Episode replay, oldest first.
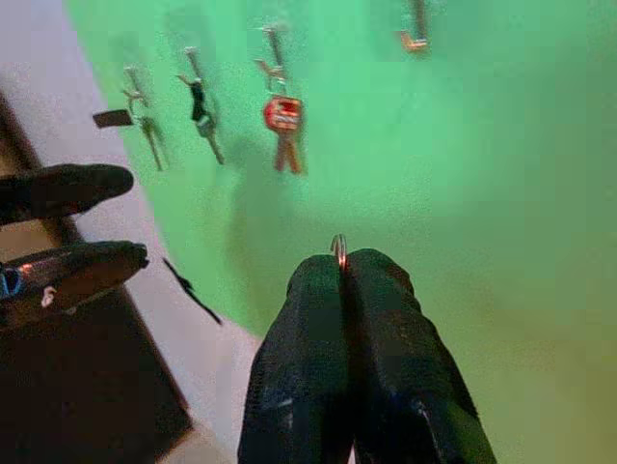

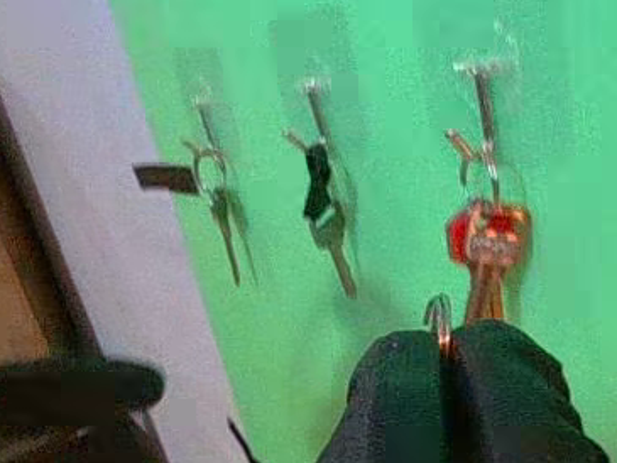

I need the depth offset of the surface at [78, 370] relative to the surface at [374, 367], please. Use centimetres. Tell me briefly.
The gap is 14.0 centimetres.
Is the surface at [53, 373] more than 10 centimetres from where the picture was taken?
Yep.
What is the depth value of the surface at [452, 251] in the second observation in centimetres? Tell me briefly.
About 19.8 centimetres.
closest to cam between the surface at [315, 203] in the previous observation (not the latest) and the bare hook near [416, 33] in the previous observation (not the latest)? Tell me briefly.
The bare hook near [416, 33] in the previous observation (not the latest) is in front.
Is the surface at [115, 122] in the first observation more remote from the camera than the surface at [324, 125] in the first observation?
Yep.
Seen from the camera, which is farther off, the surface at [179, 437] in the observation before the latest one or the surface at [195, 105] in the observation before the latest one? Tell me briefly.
Looks like the surface at [179, 437] in the observation before the latest one.
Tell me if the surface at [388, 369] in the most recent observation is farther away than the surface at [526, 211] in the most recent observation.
Nope.
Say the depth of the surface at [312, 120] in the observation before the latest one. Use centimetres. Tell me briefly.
Around 22.1 centimetres.
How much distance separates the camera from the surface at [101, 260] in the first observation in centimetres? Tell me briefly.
About 16.1 centimetres.
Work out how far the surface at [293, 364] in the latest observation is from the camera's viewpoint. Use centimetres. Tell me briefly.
It's 35.4 centimetres away.
